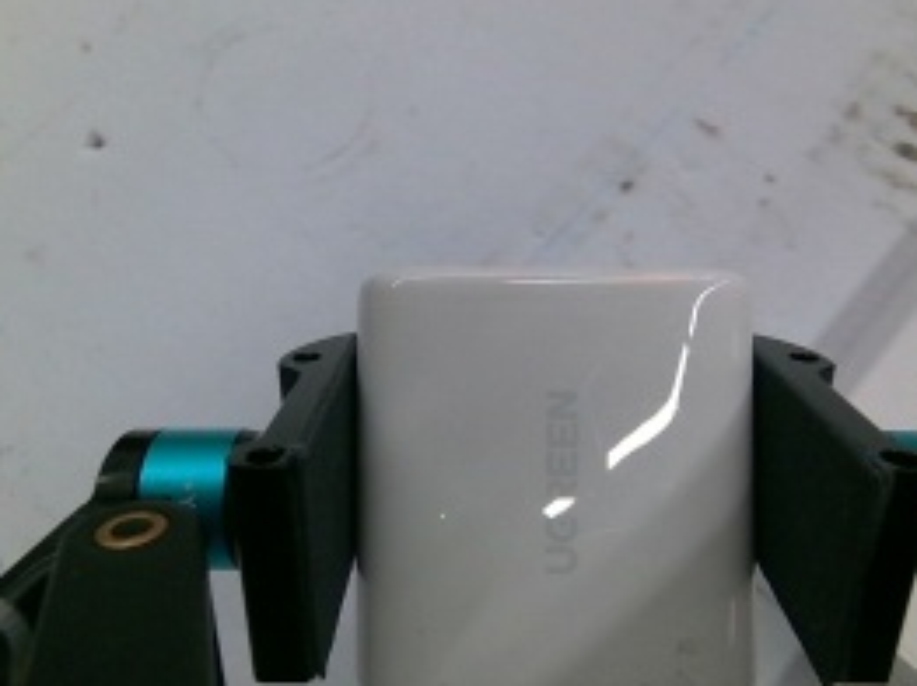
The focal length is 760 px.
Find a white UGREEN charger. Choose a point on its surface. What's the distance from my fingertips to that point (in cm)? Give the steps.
Where the fingertips would meet: at (544, 435), depth ≈ 11.4 cm
White UGREEN charger: at (558, 383), depth ≈ 9.3 cm
Forward = object depth − fingertip depth = 9.3 − 11.4 = -2.1 cm
Right of the fingertips ≈ 0.0 cm
Down from the fingertips ≈ -0.8 cm
Total distance = √(forward² + right² + down²) = √((-2.1)² + 0.0² + (-0.8)²) = 2.2 cm
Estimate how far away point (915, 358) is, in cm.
17.3
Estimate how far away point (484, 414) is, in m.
0.093
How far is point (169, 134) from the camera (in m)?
0.214
